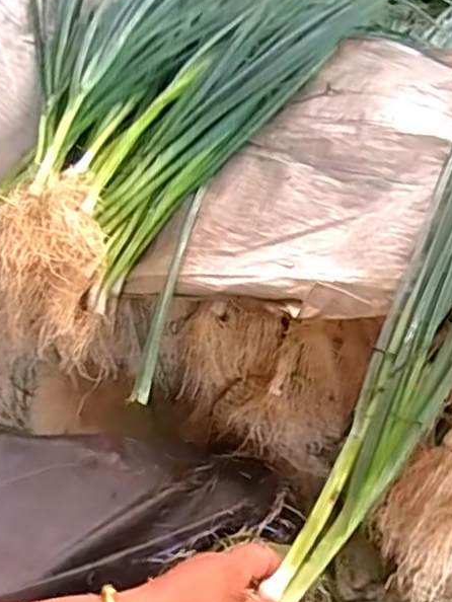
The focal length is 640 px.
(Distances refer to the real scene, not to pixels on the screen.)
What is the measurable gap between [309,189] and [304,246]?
0.266 feet

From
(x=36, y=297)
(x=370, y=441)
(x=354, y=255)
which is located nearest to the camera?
(x=370, y=441)

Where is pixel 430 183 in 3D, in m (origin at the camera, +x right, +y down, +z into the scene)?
(0.206, -0.118, 0.636)

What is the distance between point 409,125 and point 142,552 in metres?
0.51

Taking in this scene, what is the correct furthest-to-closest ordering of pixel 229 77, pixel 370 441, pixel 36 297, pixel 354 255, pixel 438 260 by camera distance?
pixel 229 77
pixel 36 297
pixel 354 255
pixel 438 260
pixel 370 441

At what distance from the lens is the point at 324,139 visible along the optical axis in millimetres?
714

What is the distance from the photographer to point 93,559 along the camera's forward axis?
0.55 m

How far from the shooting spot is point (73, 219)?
67.9 cm

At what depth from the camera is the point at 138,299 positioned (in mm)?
743

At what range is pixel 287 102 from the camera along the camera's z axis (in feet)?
2.56

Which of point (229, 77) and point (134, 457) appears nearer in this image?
point (134, 457)

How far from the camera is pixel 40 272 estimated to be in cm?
66.9

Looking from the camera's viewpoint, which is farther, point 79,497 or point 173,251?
point 173,251

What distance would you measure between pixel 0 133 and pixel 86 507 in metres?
0.44

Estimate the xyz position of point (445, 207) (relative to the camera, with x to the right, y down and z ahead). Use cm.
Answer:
(20.8, -8.9, 59.7)

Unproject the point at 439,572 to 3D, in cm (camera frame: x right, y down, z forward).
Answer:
(17.6, 22.4, 52.4)

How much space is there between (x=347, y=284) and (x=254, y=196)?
0.585ft

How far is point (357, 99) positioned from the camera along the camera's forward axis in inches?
29.24

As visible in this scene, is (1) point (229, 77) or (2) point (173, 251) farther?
(1) point (229, 77)

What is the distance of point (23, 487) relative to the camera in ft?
1.98

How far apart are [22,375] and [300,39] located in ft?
2.16

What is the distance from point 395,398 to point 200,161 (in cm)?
37.9

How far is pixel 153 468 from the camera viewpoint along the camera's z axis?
27.00 inches
